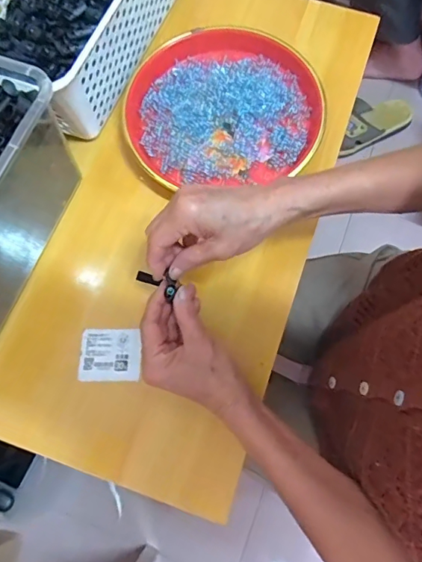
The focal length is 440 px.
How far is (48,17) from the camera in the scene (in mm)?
501

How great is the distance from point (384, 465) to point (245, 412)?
11.4 cm

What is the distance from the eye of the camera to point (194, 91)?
493 millimetres

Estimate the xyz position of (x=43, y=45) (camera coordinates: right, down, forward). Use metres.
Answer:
(-0.186, -0.272, 0.500)

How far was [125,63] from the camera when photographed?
49.0 cm

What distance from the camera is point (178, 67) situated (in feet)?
1.67

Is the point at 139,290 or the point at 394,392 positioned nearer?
the point at 394,392

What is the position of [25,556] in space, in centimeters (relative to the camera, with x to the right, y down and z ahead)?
(-31.5, 47.6, 86.5)

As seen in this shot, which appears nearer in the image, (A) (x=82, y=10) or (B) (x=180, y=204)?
(B) (x=180, y=204)

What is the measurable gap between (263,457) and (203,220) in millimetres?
198

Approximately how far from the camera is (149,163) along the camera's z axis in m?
0.49

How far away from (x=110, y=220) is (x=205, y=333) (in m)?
0.18

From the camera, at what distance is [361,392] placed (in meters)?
0.40

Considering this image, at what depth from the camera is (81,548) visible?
2.870 ft

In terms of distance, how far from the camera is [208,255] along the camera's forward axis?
1.192ft

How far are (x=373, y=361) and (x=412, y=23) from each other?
2.747ft

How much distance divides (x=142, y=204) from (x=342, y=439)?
31.3cm

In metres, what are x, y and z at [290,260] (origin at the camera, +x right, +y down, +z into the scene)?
(0.086, -0.025, 0.454)

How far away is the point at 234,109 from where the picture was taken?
0.48 metres

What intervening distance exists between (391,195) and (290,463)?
0.780ft
